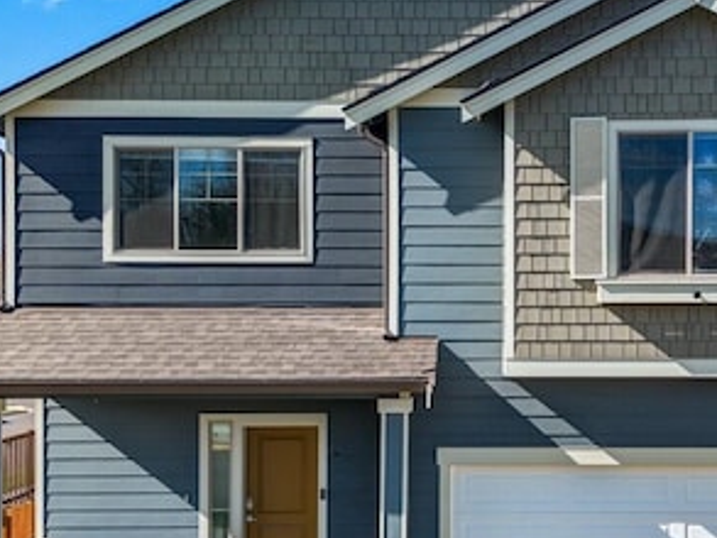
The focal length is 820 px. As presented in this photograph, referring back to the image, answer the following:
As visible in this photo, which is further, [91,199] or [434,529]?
[91,199]

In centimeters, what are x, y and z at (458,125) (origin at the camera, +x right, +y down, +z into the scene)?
(99, -137, 798)

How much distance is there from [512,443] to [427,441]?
0.82 m

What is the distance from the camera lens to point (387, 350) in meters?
7.79

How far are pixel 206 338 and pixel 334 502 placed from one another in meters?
2.22

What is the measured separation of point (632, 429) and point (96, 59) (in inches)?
266

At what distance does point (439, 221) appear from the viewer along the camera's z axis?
26.0 ft

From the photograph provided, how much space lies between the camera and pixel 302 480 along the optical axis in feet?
29.5

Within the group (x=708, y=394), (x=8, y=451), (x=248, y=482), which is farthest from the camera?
(x=8, y=451)

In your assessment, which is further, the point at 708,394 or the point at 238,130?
the point at 238,130

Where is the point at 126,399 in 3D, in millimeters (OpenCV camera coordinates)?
(-2440, 1418, 9135)

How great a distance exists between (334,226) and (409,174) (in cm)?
135

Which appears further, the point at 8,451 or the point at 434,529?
the point at 8,451

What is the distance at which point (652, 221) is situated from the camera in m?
7.30

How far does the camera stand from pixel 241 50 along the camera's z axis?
9.49m

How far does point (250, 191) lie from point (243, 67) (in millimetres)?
1392

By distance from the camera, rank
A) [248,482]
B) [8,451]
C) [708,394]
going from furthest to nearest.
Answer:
[8,451] → [248,482] → [708,394]

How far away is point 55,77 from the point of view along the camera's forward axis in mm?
9371

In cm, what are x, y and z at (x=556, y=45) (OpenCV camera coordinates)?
(205, -229, 838)

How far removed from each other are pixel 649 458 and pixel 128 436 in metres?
5.49

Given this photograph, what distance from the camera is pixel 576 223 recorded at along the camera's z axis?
7387 mm

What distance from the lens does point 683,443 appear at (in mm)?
7387

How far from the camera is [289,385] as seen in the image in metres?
7.49
